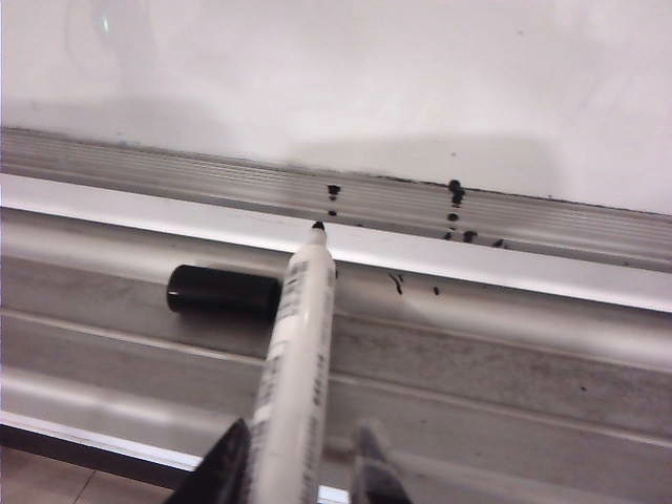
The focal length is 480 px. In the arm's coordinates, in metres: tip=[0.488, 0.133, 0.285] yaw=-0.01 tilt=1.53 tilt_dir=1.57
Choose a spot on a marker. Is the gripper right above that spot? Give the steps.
Marker: pixel (296, 362)
Where the gripper would land: (297, 436)
Gap right in the picture ≈ 0.000 m
Gap up in the picture ≈ 0.008 m
Picture right, in the arm's axes = (cos(yaw), sin(yaw)) = (cos(-0.01), sin(-0.01)) = (1.000, -0.010)
Picture up, in the arm's axes = (-sin(yaw), cos(yaw)) = (0.010, 1.000)
Move = gap right · picture right + gap up · picture up = 0.000 · (1.000, -0.010) + 0.008 · (0.010, 1.000) = (0.000, 0.008) m
New position = tip + move = (0.488, 0.133) + (0.000, 0.008) = (0.488, 0.141) m
Length of the move = √(0.000² + 0.008²) = 0.008 m
Lined up (within 0.02 m)? 0.008 < 0.02, so yes
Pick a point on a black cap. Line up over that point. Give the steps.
Black cap: pixel (223, 289)
Where the gripper would land: (297, 436)
Gap right in the picture ≈ -0.030 m
Gap up in the picture ≈ 0.056 m
Picture right, in the arm's axes = (cos(yaw), sin(yaw)) = (cos(-0.01), sin(-0.01)) = (1.000, -0.010)
Picture up, in the arm's axes = (-sin(yaw), cos(yaw)) = (0.010, 1.000)
Move = gap right · picture right + gap up · picture up = -0.030 · (1.000, -0.010) + 0.056 · (0.010, 1.000) = (-0.029, 0.056) m
New position = tip + move = (0.488, 0.133) + (-0.029, 0.056) = (0.459, 0.189) m
Length of the move = √((-0.029)² + 0.056²) = 0.063 m
Lined up already (within 0.02 m)? 0.063 ≥ 0.02, so no
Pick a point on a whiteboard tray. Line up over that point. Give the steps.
Whiteboard tray: pixel (504, 348)
Where the gripper would land: (297, 436)
Gap right in the picture ≈ 0.054 m
Gap up in the picture ≈ 0.042 m
Picture right, in the arm's axes = (cos(yaw), sin(yaw)) = (cos(-0.01), sin(-0.01)) = (1.000, -0.010)
Picture up, in the arm's axes = (-sin(yaw), cos(yaw)) = (0.010, 1.000)
Move = gap right · picture right + gap up · picture up = 0.054 · (1.000, -0.010) + 0.042 · (0.010, 1.000) = (0.054, 0.041) m
New position = tip + move = (0.488, 0.133) + (0.054, 0.041) = (0.542, 0.174) m
Length of the move = √(0.054² + 0.041²) = 0.068 m
Lined up already (within 0.02 m)? 0.068 ≥ 0.02, so no
